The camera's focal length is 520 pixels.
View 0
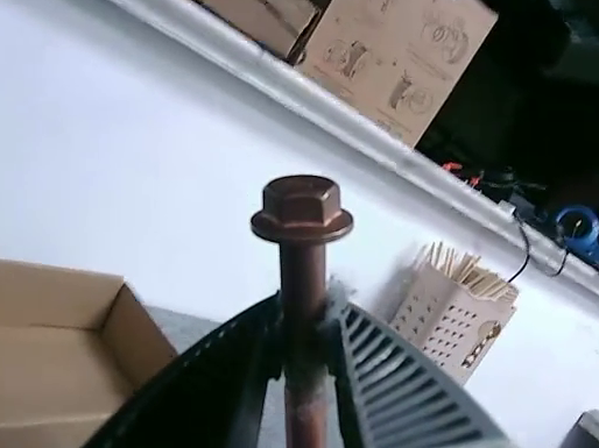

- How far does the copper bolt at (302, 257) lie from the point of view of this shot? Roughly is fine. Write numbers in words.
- eleven centimetres
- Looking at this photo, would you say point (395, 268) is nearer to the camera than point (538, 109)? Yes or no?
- yes
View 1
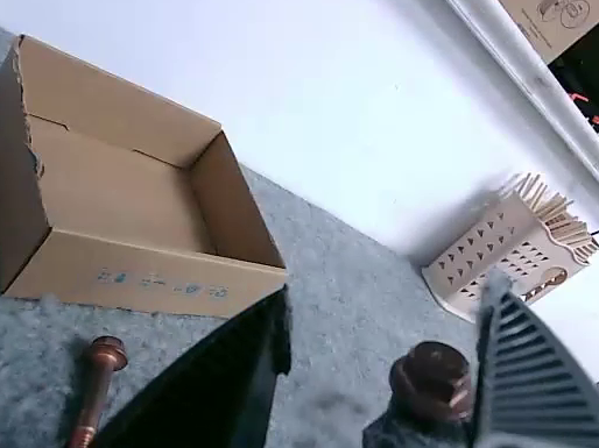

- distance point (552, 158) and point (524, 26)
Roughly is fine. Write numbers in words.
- sixteen centimetres
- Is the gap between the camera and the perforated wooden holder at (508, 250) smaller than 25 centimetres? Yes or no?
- no
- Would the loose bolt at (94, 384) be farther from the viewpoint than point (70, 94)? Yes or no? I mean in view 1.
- no
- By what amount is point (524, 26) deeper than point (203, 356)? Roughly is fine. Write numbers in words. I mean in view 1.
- forty-one centimetres
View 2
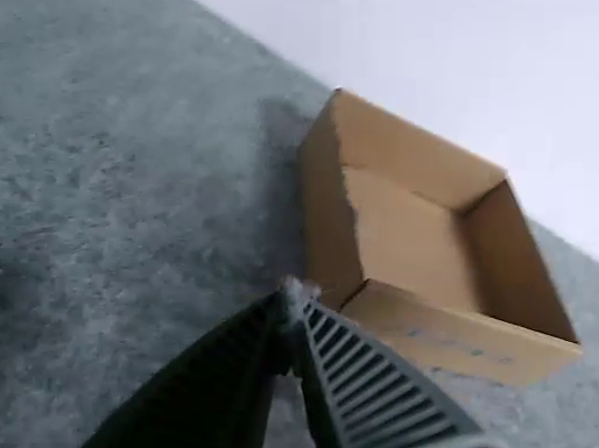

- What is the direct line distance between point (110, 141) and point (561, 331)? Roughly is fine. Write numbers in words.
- twenty-seven centimetres
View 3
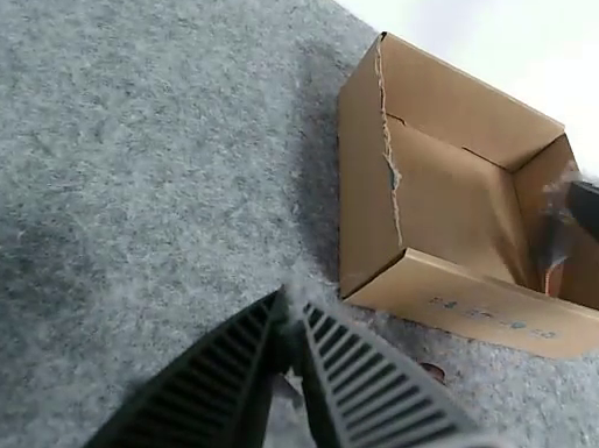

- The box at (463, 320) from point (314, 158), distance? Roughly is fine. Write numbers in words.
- eleven centimetres
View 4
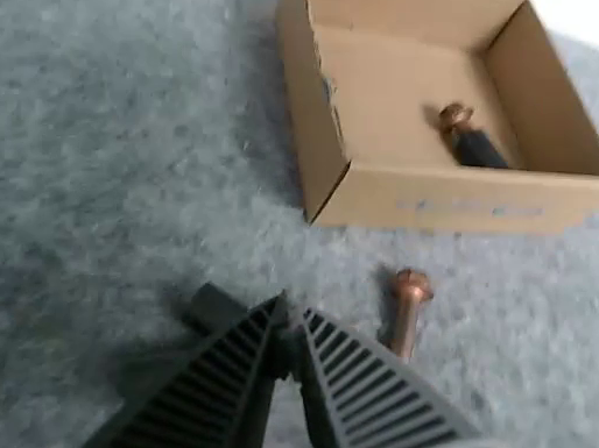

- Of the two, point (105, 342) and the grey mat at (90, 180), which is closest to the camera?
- point (105, 342)
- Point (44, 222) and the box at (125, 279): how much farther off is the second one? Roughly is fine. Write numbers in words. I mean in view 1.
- four centimetres
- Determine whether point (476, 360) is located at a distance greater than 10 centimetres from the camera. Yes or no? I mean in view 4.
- yes
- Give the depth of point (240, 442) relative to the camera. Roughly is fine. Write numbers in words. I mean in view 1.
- nine centimetres
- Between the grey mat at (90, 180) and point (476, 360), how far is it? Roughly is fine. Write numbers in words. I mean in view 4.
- eighteen centimetres
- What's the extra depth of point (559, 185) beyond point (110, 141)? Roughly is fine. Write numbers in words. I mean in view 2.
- nineteen centimetres
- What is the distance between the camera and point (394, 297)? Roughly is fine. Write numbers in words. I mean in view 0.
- sixty-nine centimetres
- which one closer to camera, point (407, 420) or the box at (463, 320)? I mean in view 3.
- point (407, 420)
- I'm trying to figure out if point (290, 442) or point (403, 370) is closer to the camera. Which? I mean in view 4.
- point (403, 370)
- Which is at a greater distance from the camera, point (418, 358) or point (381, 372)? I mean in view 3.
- point (418, 358)
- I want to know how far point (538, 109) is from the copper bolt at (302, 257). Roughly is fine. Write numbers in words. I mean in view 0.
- one hundred two centimetres
